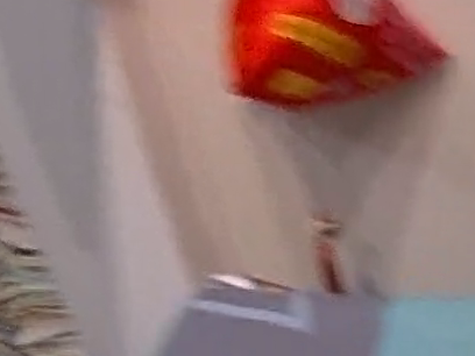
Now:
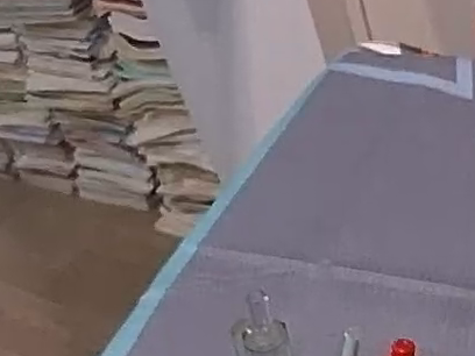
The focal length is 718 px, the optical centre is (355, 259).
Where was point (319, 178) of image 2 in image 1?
out of view
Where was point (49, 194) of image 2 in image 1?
out of view
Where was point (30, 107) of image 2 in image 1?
out of view
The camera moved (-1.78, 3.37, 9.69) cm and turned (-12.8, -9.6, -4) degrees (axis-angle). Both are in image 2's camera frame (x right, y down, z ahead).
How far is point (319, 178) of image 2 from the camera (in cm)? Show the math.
In image 1: out of view, so can't triangulate
Depth: about 40.2 cm
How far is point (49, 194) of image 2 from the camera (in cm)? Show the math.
In image 1: out of view, so can't triangulate
Depth: about 141.0 cm
